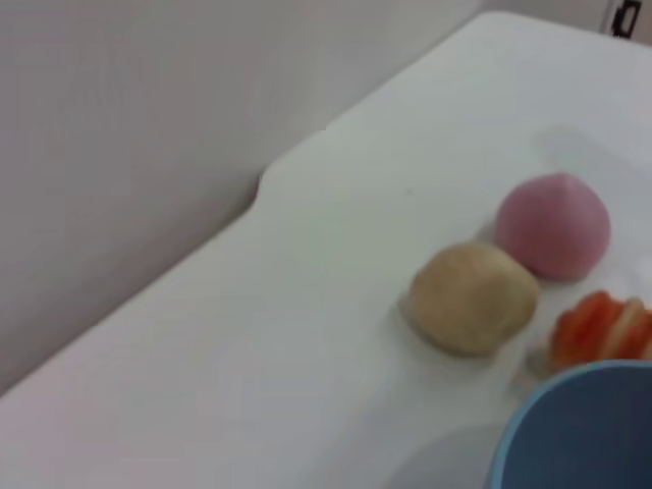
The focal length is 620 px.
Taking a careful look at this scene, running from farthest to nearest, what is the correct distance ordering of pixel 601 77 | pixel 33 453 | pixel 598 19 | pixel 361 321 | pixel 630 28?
pixel 630 28 → pixel 598 19 → pixel 601 77 → pixel 361 321 → pixel 33 453

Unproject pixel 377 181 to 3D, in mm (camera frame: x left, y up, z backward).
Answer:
(-41, 46, -432)

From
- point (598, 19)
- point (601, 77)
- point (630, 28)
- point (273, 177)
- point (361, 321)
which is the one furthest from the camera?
point (630, 28)

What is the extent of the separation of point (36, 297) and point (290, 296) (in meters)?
0.133

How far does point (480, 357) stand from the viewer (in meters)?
0.317

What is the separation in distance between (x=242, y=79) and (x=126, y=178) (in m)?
0.099

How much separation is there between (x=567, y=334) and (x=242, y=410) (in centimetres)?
15.6

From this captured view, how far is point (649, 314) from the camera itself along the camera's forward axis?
28.6 centimetres

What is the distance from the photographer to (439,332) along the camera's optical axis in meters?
0.307

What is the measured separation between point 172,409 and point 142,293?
83 mm

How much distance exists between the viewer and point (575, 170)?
0.440 meters

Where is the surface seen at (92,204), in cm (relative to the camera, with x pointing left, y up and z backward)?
(12.0, 2.3, -33.0)

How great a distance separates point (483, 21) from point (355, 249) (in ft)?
1.239

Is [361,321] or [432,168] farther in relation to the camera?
[432,168]

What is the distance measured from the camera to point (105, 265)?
0.355 metres

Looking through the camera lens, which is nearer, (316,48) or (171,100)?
(171,100)

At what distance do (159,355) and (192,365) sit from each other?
1.9cm

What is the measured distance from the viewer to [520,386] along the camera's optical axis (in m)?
0.304

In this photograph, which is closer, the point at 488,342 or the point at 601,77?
the point at 488,342

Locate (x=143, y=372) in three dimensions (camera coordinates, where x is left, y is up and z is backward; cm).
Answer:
(8.8, -6.2, -31.1)

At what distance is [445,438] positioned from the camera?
0.927 feet

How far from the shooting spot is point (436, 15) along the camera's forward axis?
1.884 ft

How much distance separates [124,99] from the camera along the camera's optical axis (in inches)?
12.53
